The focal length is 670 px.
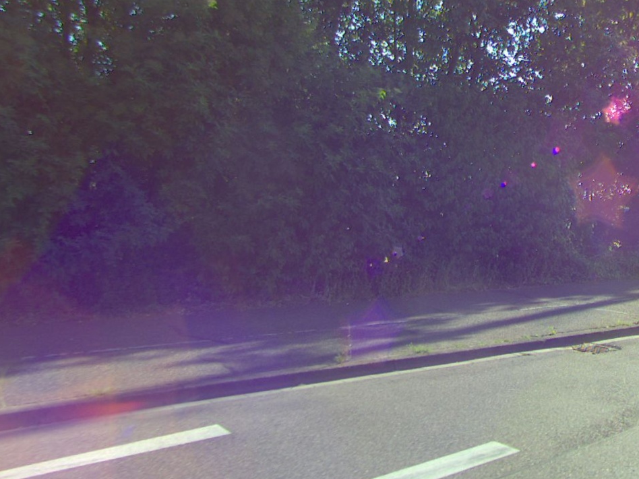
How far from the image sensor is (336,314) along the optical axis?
895 cm

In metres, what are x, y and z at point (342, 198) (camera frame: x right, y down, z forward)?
(0.36, -0.60, 10.15)

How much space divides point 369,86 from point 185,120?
2.86m

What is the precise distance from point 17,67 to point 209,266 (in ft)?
11.0

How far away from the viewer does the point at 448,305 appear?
9.59 meters

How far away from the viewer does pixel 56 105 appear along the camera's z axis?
8.91 metres

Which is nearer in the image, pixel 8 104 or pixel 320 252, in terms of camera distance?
pixel 8 104

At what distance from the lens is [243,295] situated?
33.0 feet

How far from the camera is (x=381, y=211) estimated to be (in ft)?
35.1

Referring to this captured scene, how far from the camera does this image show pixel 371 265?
11099 mm

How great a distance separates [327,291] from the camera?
34.2 feet

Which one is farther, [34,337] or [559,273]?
[559,273]

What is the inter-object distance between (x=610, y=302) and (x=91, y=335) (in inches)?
279

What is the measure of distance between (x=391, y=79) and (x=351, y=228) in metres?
2.61

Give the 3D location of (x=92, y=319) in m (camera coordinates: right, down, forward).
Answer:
(-2.66, 0.92, 8.70)

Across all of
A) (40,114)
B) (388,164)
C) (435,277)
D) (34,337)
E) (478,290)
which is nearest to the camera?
(34,337)

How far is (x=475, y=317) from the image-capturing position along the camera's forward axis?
8540 mm

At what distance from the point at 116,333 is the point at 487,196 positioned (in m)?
7.46

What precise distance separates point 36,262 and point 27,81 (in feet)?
6.73

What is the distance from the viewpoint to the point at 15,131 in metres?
8.49

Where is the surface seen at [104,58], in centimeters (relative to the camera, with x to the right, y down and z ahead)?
(-279, -231, 942)

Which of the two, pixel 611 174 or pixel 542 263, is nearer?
pixel 542 263

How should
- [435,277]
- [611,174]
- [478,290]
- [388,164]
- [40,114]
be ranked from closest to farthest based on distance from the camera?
[40,114] → [388,164] → [478,290] → [435,277] → [611,174]
